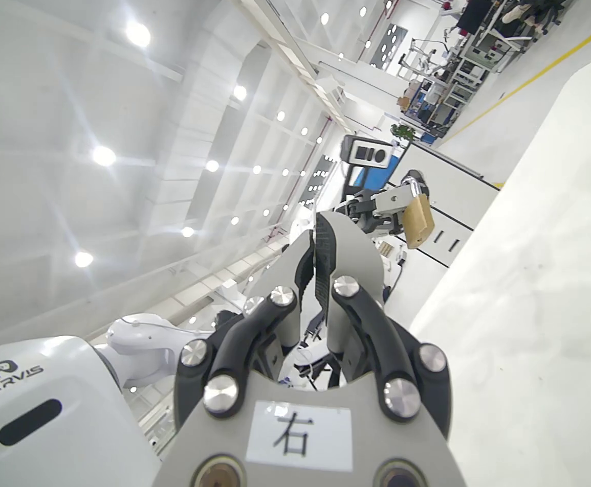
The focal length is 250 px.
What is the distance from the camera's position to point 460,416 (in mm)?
276

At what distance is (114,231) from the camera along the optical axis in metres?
3.424

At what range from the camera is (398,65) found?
19.219 ft

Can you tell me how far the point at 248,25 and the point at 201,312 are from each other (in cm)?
576.4

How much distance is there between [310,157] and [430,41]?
382.9cm

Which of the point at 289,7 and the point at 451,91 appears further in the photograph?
the point at 451,91

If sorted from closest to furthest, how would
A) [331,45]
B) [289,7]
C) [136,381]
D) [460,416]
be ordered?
[460,416]
[136,381]
[289,7]
[331,45]

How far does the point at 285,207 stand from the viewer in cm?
693.7

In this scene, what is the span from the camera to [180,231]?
4.461m

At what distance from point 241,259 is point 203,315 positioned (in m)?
1.684

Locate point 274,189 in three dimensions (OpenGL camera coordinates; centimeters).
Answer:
(-47.7, 140.1, -621.7)

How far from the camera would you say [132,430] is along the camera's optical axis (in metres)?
0.358

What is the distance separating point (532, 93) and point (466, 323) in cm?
372.9

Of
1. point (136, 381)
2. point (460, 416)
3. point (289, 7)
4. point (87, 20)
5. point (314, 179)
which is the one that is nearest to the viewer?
point (460, 416)

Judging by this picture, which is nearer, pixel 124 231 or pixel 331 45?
pixel 124 231

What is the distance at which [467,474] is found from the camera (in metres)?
0.223

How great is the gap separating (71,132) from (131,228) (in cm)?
155.6

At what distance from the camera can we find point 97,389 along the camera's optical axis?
1.156ft

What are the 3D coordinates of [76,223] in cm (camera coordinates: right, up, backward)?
(-268.6, 24.0, -293.0)

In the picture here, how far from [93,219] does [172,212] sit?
1.157 meters

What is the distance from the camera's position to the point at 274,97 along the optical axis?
14.917 feet

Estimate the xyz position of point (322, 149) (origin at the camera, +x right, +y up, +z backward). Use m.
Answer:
(0.810, 2.566, -6.506)

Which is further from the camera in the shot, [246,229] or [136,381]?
[246,229]
